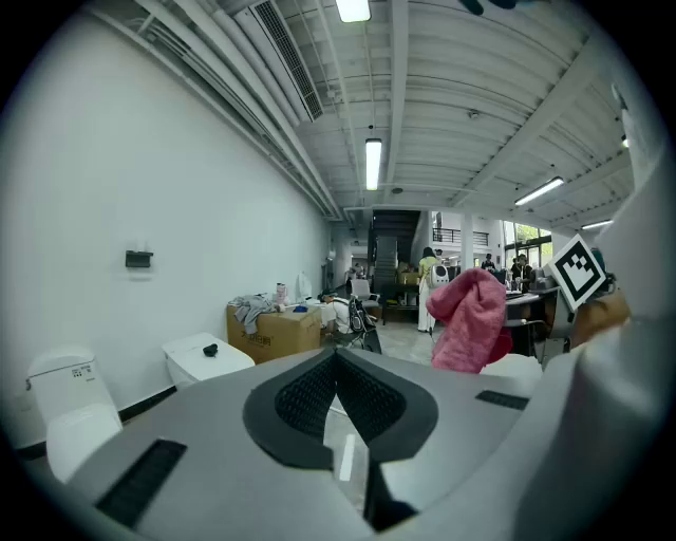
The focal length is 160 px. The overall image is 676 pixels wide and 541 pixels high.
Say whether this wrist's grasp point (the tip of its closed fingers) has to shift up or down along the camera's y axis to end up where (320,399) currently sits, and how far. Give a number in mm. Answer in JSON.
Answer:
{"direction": "down", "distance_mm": 25}

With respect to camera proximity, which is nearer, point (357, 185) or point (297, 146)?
point (297, 146)

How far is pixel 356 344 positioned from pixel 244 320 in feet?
4.87

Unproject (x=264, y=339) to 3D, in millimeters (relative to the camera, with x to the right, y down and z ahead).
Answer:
(-641, 591, 1249)

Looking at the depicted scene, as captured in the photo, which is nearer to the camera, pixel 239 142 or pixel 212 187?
pixel 212 187

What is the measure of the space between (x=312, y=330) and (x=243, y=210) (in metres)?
1.47

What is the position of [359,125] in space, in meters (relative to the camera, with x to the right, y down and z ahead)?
(0.272, -1.888, 1.609)

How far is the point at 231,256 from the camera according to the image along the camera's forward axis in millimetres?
1442

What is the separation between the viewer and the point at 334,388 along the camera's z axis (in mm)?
95

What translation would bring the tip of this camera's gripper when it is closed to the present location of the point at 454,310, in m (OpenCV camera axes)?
(0.159, 0.002, 0.086)

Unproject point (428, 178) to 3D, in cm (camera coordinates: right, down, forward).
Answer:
(176.1, -184.4, 261.8)

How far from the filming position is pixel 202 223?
3.533ft

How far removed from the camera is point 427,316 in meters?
2.70

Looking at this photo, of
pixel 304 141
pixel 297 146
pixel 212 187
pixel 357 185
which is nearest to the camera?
pixel 212 187

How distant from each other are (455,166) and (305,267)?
11.419ft

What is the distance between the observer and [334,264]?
201.55 inches

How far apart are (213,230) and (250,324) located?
2.980ft

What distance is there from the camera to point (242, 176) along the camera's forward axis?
1.45 meters

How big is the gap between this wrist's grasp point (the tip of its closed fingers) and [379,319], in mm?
3668

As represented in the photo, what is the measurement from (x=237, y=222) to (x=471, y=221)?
15.726 feet

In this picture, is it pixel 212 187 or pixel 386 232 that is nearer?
pixel 212 187

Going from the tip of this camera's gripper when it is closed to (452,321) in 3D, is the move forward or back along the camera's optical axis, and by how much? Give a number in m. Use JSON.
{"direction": "forward", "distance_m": 0.081}

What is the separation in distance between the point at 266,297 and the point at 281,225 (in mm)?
1131

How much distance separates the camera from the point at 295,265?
2.84 m

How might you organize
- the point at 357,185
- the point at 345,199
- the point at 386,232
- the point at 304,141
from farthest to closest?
the point at 386,232 → the point at 345,199 → the point at 357,185 → the point at 304,141

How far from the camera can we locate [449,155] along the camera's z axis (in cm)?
189.0

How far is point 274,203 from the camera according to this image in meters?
2.10
